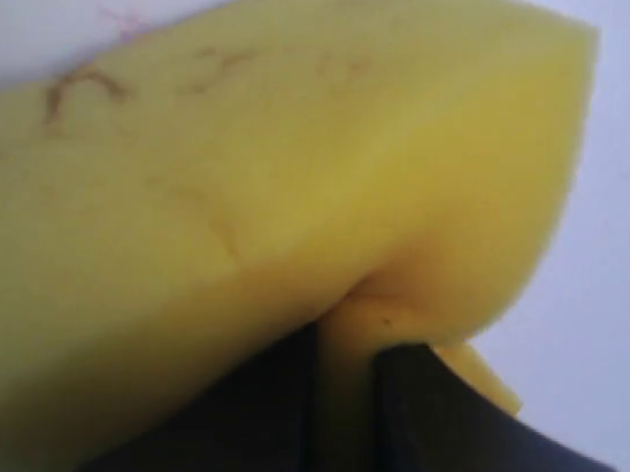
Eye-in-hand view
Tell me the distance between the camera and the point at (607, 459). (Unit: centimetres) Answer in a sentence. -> It's about 18.9 cm away.
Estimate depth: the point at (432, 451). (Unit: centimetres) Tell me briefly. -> 6.2 cm or so.
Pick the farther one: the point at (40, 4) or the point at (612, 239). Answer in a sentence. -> The point at (612, 239) is the farther one.
